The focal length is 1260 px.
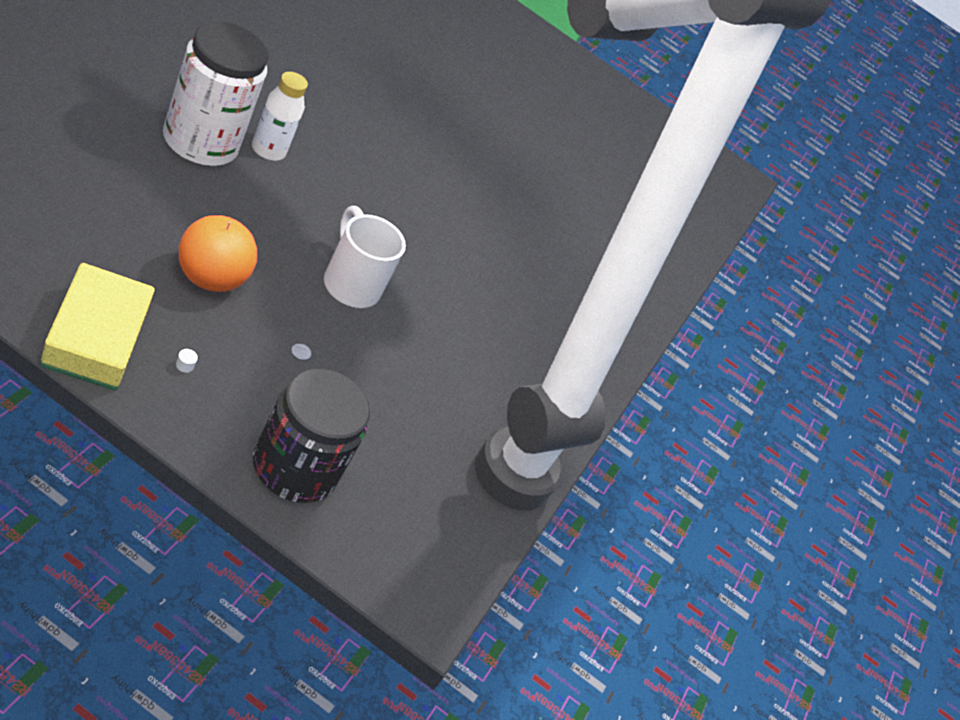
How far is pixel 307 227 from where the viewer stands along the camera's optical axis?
1444mm

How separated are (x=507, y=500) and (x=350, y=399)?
0.22m

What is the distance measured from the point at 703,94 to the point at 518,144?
0.72m

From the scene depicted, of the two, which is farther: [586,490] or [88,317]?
[586,490]

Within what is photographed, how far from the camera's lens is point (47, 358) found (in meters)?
1.16

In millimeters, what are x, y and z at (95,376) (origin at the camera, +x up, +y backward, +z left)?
(-15, -1175, 357)

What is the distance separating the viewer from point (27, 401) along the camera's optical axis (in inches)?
87.84

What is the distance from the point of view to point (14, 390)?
2235mm

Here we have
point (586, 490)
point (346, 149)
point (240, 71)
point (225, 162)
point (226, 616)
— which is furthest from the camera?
point (586, 490)

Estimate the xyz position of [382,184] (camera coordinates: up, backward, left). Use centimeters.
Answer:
(21.5, -154.8, 11.9)

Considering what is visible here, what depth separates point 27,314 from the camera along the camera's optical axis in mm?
1206

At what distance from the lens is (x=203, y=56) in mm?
1342

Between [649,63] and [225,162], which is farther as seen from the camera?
[649,63]

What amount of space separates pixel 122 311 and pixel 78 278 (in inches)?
2.12

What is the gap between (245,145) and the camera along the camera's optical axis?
1492 millimetres

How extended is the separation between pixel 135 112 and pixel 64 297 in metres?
0.31

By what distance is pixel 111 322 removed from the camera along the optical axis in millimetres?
1193
